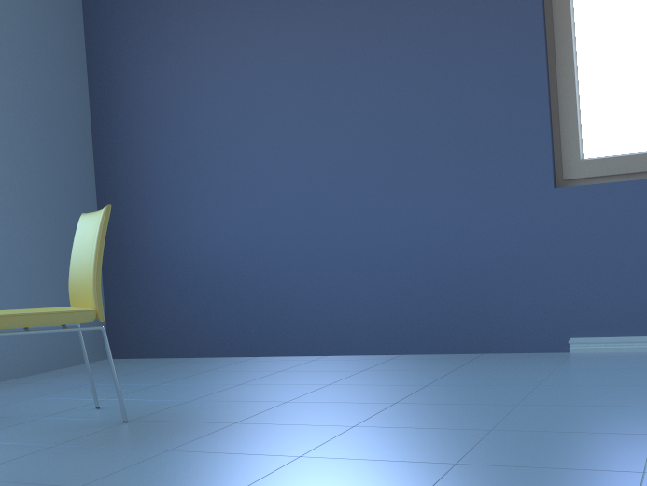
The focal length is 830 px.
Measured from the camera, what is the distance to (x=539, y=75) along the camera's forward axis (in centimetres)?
365

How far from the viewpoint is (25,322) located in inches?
97.0

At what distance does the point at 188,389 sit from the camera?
3.25 metres

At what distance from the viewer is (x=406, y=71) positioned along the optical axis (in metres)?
3.89

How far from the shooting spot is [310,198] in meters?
4.10

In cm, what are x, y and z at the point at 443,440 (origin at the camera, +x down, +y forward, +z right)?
(50, 208, 30)

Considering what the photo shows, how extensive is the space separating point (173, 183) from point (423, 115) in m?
1.41

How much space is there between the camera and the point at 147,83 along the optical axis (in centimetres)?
448

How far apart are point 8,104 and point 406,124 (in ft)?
6.43

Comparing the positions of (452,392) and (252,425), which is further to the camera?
(452,392)

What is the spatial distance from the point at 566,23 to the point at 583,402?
6.09 ft

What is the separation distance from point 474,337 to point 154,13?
7.88 ft

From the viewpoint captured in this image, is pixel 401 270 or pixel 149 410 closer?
pixel 149 410

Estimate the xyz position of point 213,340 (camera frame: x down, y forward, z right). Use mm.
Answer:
(515, 4333, -581)

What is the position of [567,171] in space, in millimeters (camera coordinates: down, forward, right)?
(-308, 3643, 1054)

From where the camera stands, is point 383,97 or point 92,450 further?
point 383,97

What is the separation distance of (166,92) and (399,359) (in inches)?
75.1

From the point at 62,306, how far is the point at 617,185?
278 centimetres

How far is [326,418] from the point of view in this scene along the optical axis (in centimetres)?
247

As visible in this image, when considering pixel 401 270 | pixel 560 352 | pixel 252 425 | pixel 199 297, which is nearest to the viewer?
pixel 252 425

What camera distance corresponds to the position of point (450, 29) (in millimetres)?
3804

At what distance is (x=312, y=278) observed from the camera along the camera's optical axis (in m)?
4.10

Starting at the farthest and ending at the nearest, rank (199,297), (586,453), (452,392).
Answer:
1. (199,297)
2. (452,392)
3. (586,453)
